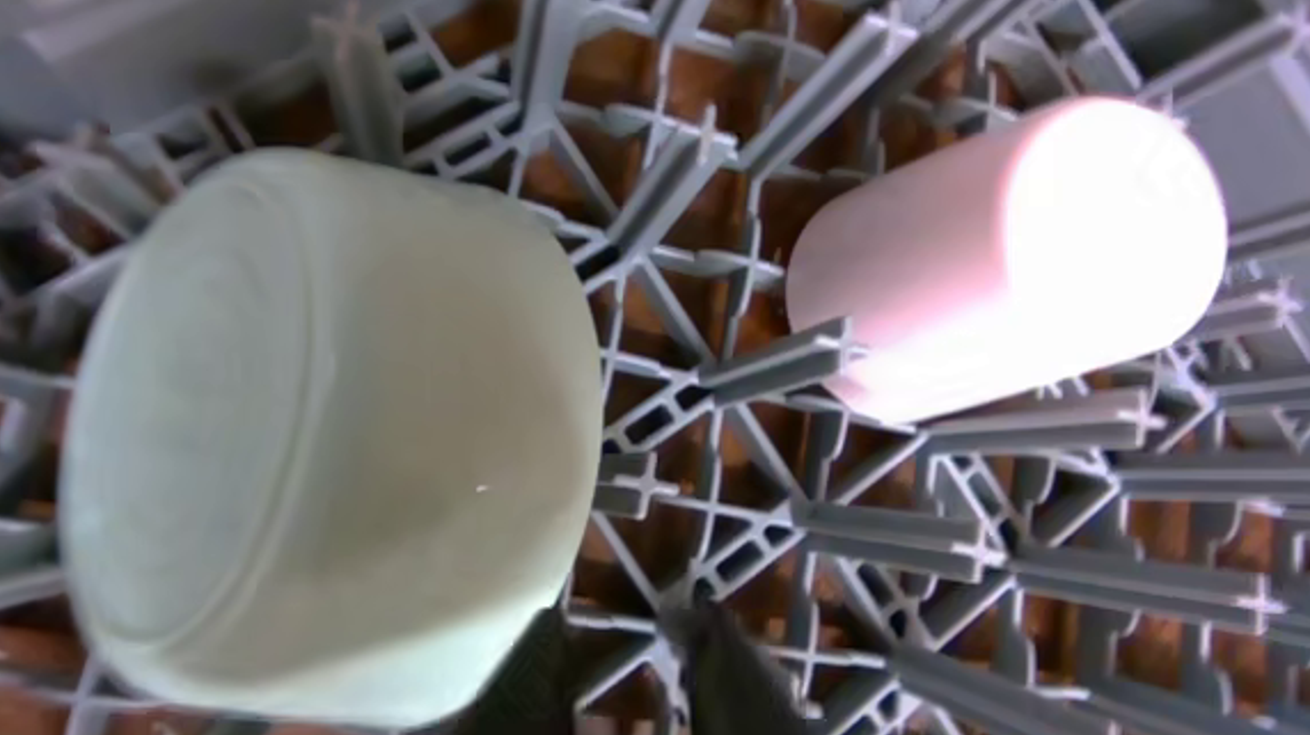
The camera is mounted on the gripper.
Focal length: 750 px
**Question:** Tell me: right or left, which way does the grey rack at (x=1036, y=562) have to move to be centred across the width of the photo?
**Answer:** Left.

**Question:** Robot gripper fingers open to 3 inches: is the pink cup narrow enough to fit between them?
**Answer:** Yes.

**Question:** Compared with the grey rack at (x=1036, y=562), is the mint green bowl at (x=328, y=447) further right or left in the photo?
**Answer:** Left.

**Question:** Locate the mint green bowl at (x=328, y=447) first; is the pink cup on its left or right side in the image?
**Answer:** Right.

